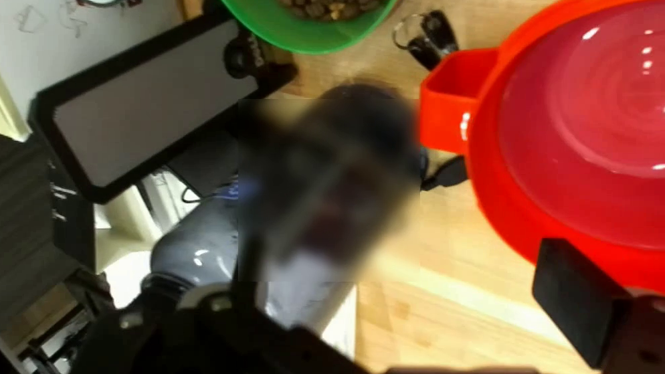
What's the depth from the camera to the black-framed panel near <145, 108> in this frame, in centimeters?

26.3

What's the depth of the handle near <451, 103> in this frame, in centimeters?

22.3

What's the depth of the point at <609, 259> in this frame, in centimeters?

25.0

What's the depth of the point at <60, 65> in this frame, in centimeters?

29.7

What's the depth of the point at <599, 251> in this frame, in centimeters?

25.3

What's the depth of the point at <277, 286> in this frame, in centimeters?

22.6

